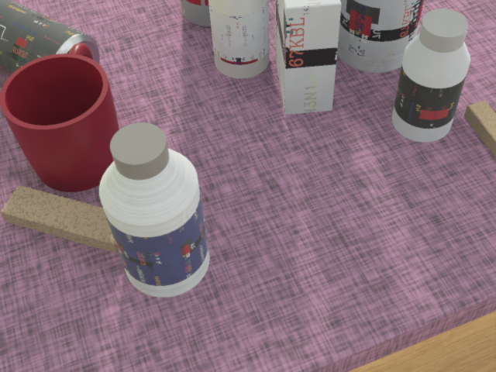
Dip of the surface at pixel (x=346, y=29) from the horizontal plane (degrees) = 90
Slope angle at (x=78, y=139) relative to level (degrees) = 89
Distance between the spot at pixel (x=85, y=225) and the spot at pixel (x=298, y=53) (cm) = 19.2
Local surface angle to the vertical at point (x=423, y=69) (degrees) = 27
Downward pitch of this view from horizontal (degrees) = 52
